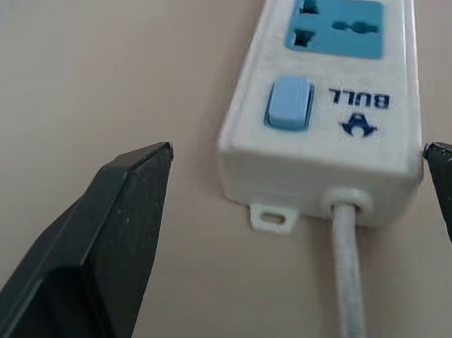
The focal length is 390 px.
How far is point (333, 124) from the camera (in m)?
0.111
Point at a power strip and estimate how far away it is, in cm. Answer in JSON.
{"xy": [321, 130], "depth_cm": 10.9}
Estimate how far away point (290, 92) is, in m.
0.115
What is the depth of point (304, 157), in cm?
10.5
